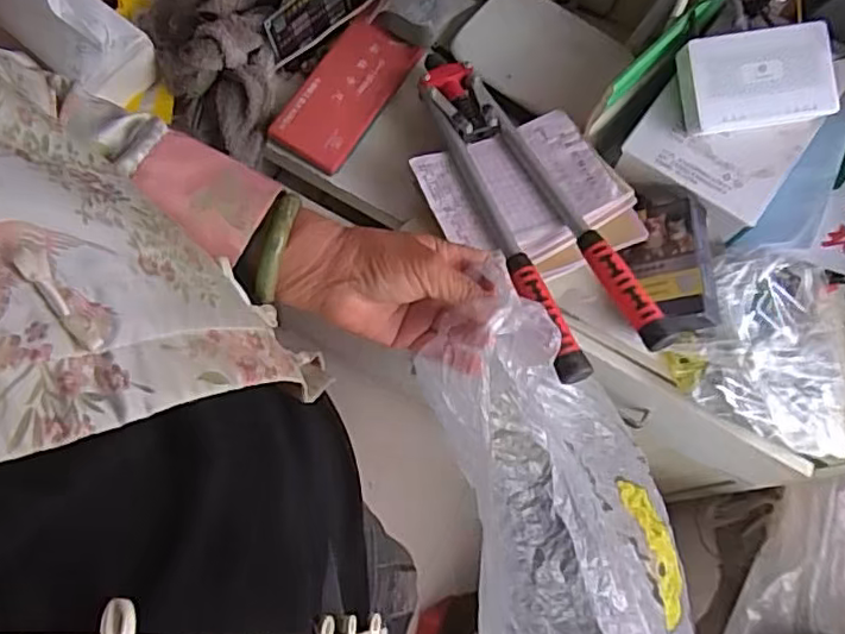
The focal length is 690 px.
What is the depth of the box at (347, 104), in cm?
77.4
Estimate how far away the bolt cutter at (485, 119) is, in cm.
67.2
